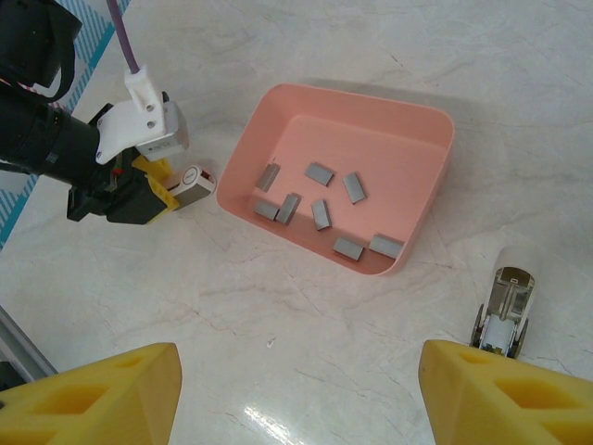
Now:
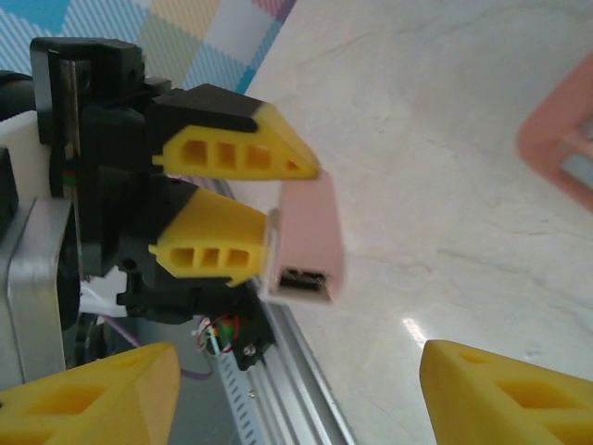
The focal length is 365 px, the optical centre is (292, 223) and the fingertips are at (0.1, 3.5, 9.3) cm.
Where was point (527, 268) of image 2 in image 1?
[254, 283]
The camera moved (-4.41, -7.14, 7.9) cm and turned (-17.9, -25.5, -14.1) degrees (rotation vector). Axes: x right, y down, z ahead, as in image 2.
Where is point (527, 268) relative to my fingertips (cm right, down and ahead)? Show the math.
Same point in image 1: (254, 283)
Lens distortion: small
Corrected for the turn = (254, 283) rotated by (17.9, 25.5, 14.1) degrees = (422, 177)
Parallax in x = 422 - 527 = -105 px
Pixels from centre = 422 - 292 = 130 px
Depth = (focal length * move right - pixels from centre * move ahead) / parallax = (365 * (-4.41) - 130 * 7.9) / (-105) = (-1609.65 - 1027) / (-105) = -2636.65 / (-105) = 25.1 cm
Right of the camera ~ 16.4 cm
Down from the camera ~ 3.1 cm
From the fingertips = (right, down, depth) - fingertips = (16.4, 3.1, 25.1) - (0.1, 3.5, 9.3) = (16.3, -0.4, 15.8) cm
Is that point where the fingertips would close? no
